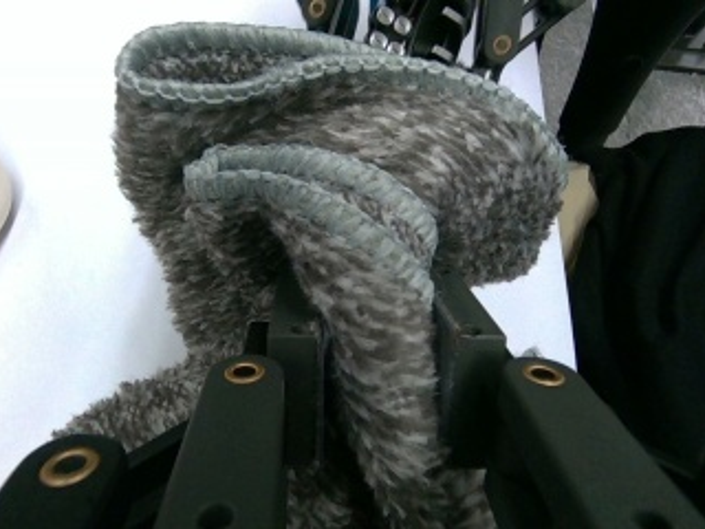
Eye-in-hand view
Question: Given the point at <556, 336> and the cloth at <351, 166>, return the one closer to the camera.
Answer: The cloth at <351, 166>

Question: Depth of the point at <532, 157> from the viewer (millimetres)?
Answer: 91 mm

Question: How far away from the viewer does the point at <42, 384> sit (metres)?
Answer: 0.210 m

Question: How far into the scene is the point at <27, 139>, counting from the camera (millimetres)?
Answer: 254 mm

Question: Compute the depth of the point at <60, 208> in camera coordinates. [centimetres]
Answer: 24.2 cm

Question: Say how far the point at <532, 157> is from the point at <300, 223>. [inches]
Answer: 1.8 in

